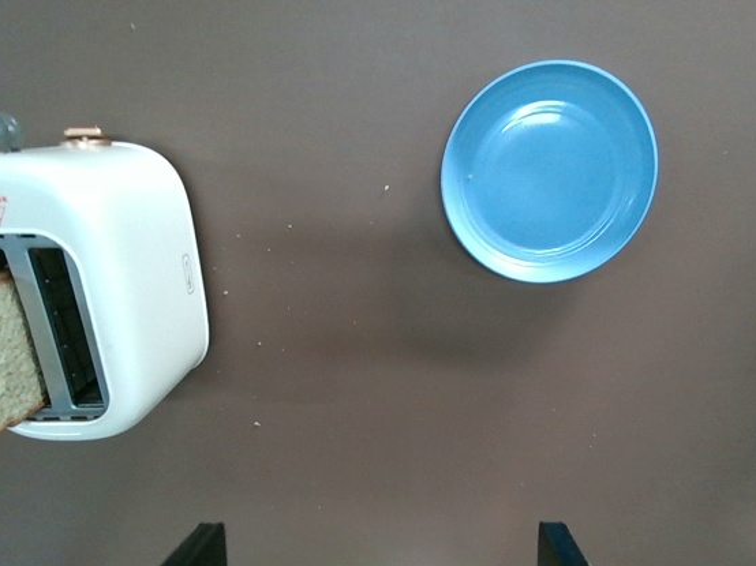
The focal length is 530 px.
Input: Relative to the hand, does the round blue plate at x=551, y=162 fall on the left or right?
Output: right
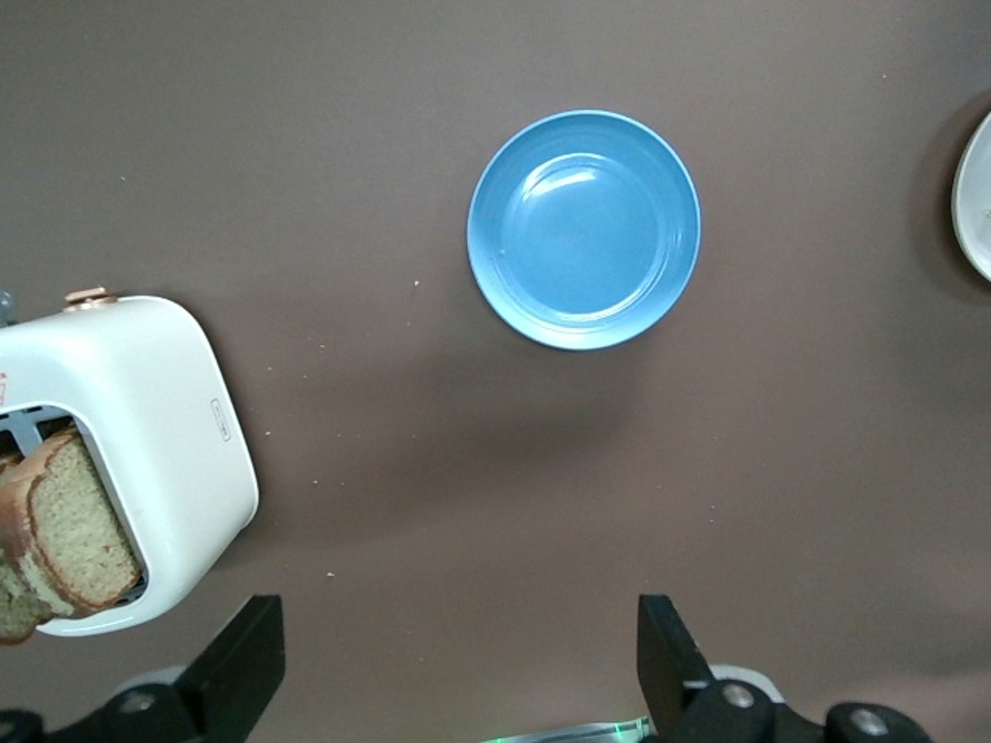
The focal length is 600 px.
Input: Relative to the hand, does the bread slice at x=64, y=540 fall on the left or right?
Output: left
